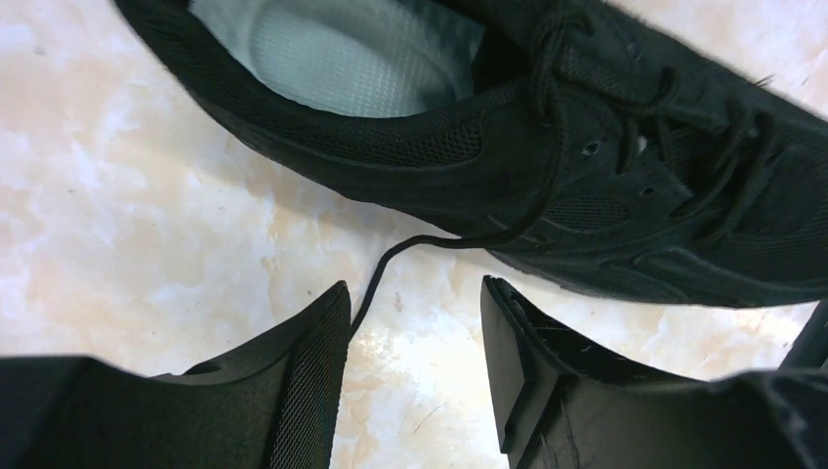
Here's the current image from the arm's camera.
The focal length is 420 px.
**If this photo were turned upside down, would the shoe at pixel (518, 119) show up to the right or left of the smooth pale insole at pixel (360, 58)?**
left

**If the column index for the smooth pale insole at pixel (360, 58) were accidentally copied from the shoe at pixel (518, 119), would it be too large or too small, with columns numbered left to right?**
too large

